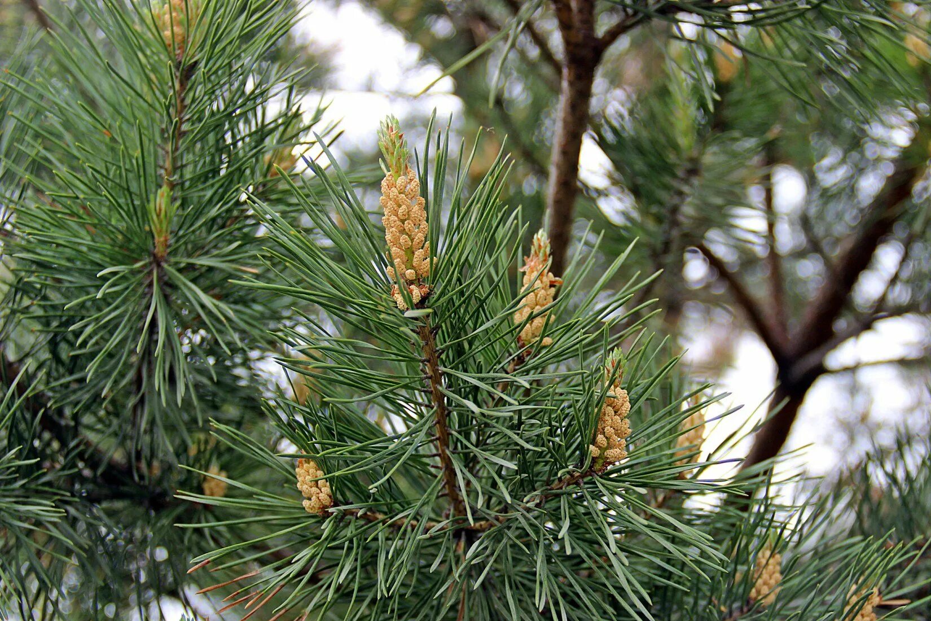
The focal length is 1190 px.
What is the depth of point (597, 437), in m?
0.374
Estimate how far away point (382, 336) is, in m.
0.371
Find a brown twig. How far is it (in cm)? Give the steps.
Pixel: (440, 418)
Edges: (425, 325), (457, 516)
Apparent span = √((457 − 425)² + (516 − 325)²) = 194 px
Physical span ≈ 6.2 cm
Distance from the camera = focal length × physical span / apparent span = 1190 × 6.2 / 194 = 38.0 cm
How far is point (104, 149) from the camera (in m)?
0.447
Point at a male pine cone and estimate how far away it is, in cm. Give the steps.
Pixel: (403, 218)
Edges: (392, 118), (414, 305)
Apparent span = √((414 − 392)² + (305 − 118)²) = 188 px
Physical span ≈ 5.6 cm
Distance from the camera = focal length × physical span / apparent span = 1190 × 5.6 / 188 = 35.4 cm
